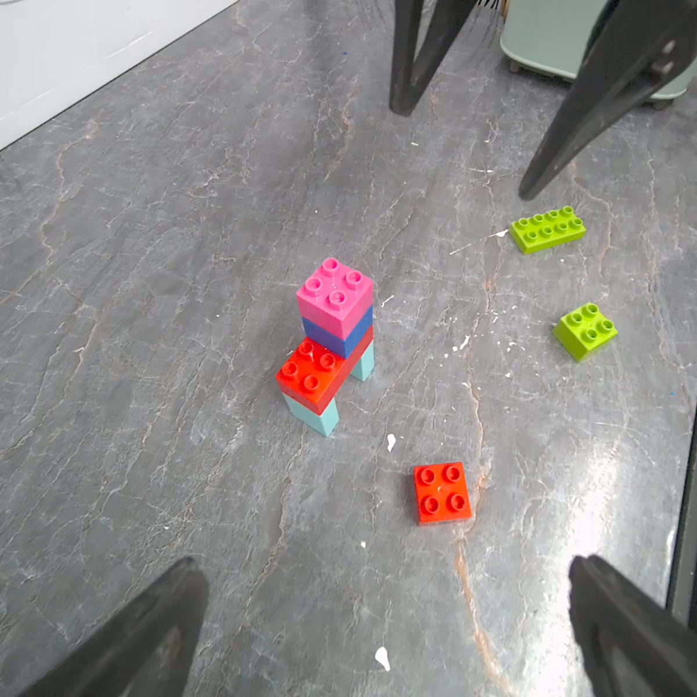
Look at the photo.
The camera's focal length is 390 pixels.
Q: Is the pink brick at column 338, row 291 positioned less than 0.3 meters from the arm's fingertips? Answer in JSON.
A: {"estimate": true}
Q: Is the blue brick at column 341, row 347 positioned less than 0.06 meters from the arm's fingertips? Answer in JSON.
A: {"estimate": false}
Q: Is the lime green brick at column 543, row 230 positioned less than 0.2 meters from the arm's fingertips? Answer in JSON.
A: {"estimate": false}
